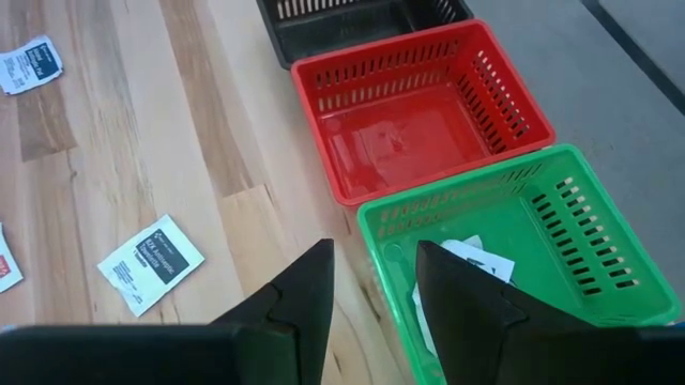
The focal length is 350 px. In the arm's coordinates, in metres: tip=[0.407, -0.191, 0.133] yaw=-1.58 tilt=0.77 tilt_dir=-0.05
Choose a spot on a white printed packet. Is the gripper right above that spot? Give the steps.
White printed packet: pixel (153, 261)
Spot straight below the gripper: (350, 303)
Offset right in the image ≈ -0.139 m
Offset up in the image ≈ 0.027 m
Image right, in the arm's axes = (cos(yaw), sin(yaw)) = (cos(-1.58), sin(-1.58)) = (-0.009, -1.000)
Image up, in the arm's axes = (-sin(yaw), cos(yaw)) = (1.000, -0.009)
Move = offset right × image right + offset up × image up = -0.139 × (-0.009, -1.000) + 0.027 × (1.000, -0.009) = (0.028, 0.139) m
New position = tip + move = (0.407, -0.191) + (0.028, 0.139) = (0.435, -0.052) m
Distance to move = √(0.028² + 0.139²) = 0.142 m
Lined up (within 0.02 m)? 0.142 ≥ 0.02, so no
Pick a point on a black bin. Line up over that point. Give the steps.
Black bin: pixel (315, 27)
Spot straight below the gripper: (350, 303)
Offset right in the image ≈ -0.033 m
Offset up in the image ≈ 0.248 m
Image right, in the arm's axes = (cos(yaw), sin(yaw)) = (cos(-1.58), sin(-1.58)) = (-0.009, -1.000)
Image up, in the arm's axes = (-sin(yaw), cos(yaw)) = (1.000, -0.009)
Move = offset right × image right + offset up × image up = -0.033 × (-0.009, -1.000) + 0.248 × (1.000, -0.009) = (0.248, 0.031) m
New position = tip + move = (0.407, -0.191) + (0.248, 0.031) = (0.655, -0.160) m
Distance to move = √(0.248² + 0.031²) = 0.250 m
Lined up before the move (within 0.02 m)? 0.250 ≥ 0.02, so no
